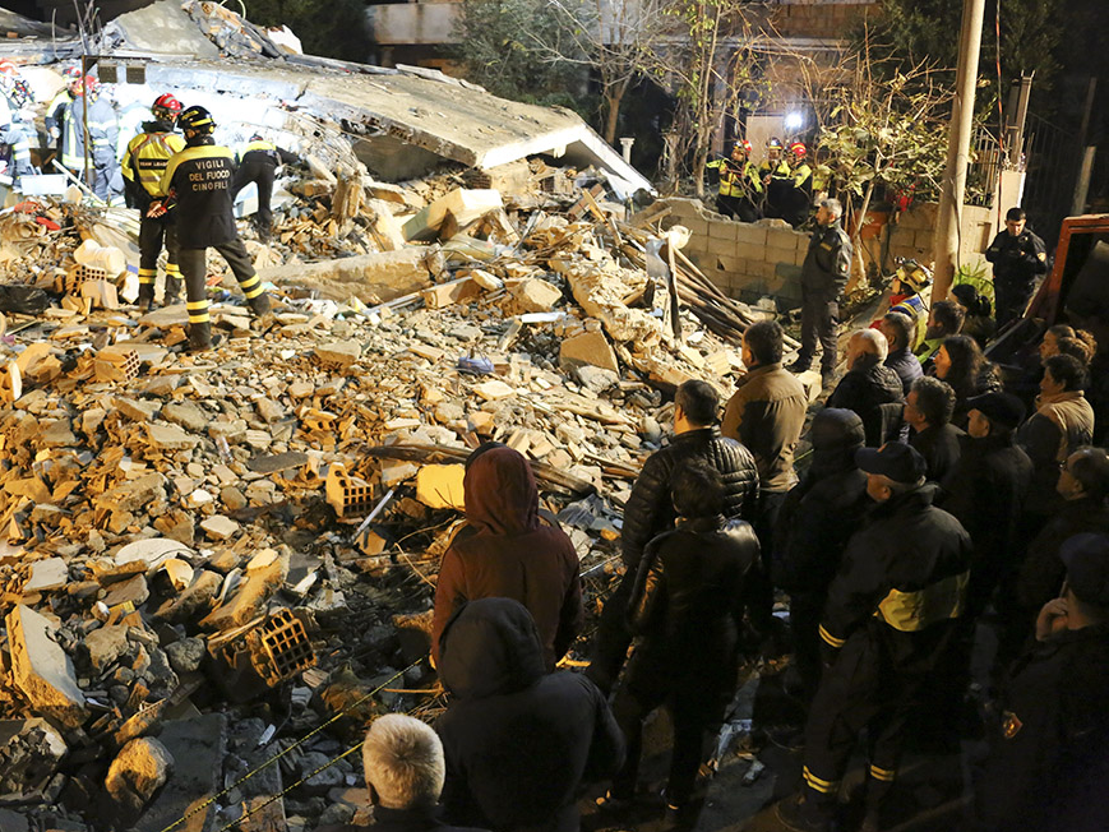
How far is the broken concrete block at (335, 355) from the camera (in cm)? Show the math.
Endpoints: (314, 354), (361, 349)
Physical size ≈ 35.9 cm
Apparent size = √((361 − 314)² + (354 − 349)²) = 47 px
Focal length ≈ 980 px
Distance from the camera = focal length × physical size / apparent size = 980 × 35.9 / 47 = 748.6 cm
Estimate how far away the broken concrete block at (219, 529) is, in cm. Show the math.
Endpoints: (200, 526), (239, 526)
Physical size ≈ 22.9 cm
Apparent size = 239 − 200 = 39 px
Distance from the camera = focal length × physical size / apparent size = 980 × 22.9 / 39 = 575.4 cm
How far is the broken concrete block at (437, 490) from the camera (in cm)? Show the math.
Endpoints: (416, 487), (464, 487)
Physical size ≈ 28.4 cm
Apparent size = 464 − 416 = 48 px
Distance from the camera = focal length × physical size / apparent size = 980 × 28.4 / 48 = 579.8 cm
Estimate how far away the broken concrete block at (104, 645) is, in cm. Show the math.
Endpoints: (104, 626), (104, 669)
Physical size ≈ 21.1 cm
Apparent size = 669 − 626 = 43 px
Distance from the camera = focal length × physical size / apparent size = 980 × 21.1 / 43 = 480.9 cm
